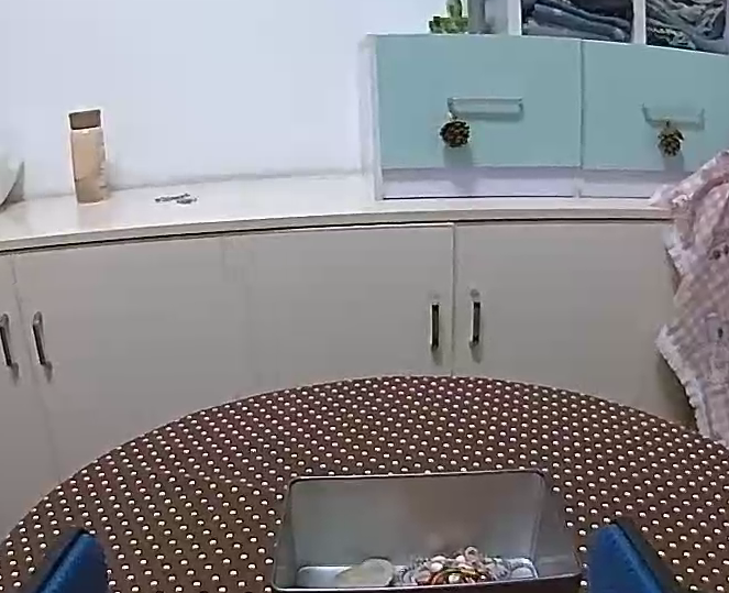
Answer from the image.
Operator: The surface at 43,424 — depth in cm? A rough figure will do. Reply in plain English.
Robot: Somewhere near 114 cm.
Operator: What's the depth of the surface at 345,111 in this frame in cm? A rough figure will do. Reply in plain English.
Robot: About 149 cm from the camera.
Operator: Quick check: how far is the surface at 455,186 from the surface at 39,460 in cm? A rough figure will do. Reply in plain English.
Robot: I'd say 92 cm.
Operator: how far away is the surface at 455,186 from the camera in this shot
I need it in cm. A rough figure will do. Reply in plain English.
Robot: Its depth is about 117 cm.
